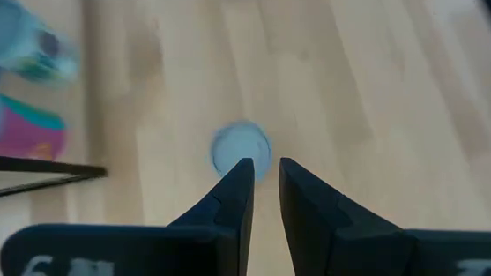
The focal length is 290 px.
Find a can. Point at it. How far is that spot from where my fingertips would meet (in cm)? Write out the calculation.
Where the fingertips would meet: at (264, 170), depth ≈ 11.0 cm
Can: at (4, 34), depth ≈ 26.3 cm
Ahead = object depth - fingertip depth = 26.3 - 11.0 = 15.3 cm
Right of the fingertips ≈ -22.7 cm
Down from the fingertips ≈ -9.9 cm
Total distance = √(ahead² + right² + down²) = √(15.3² + (-22.7)² + (-9.9)²) = 29.1 cm
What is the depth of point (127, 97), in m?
0.371
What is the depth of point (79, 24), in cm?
36.5
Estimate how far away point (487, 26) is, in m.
0.360
